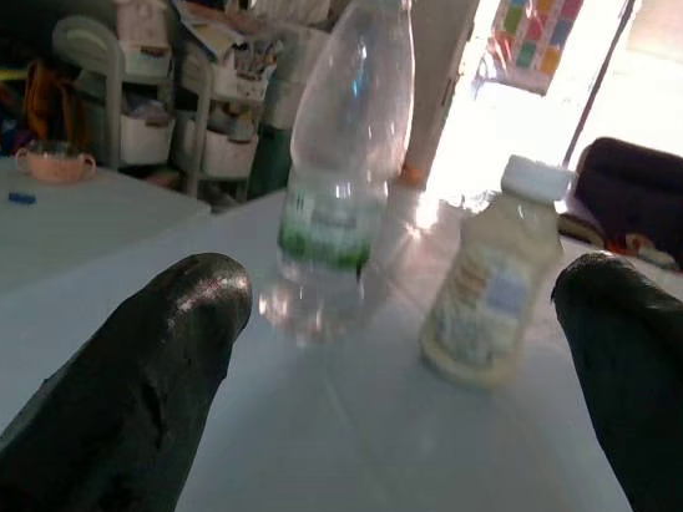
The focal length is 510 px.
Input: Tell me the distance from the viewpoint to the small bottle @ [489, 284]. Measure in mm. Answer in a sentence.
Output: The distance from the camera to the small bottle @ [489, 284] is 264 mm.
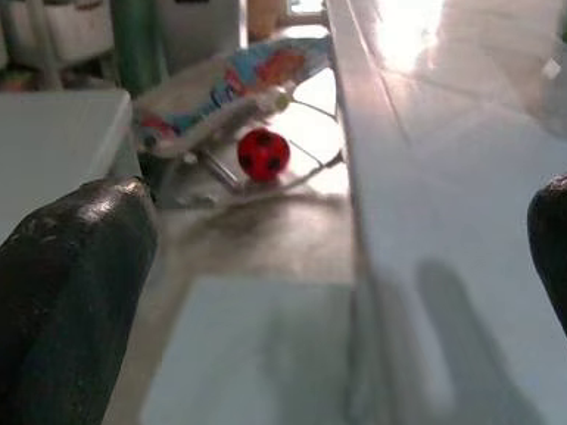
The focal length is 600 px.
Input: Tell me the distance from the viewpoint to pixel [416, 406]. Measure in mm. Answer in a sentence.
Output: The distance from the camera to pixel [416, 406] is 178 mm.
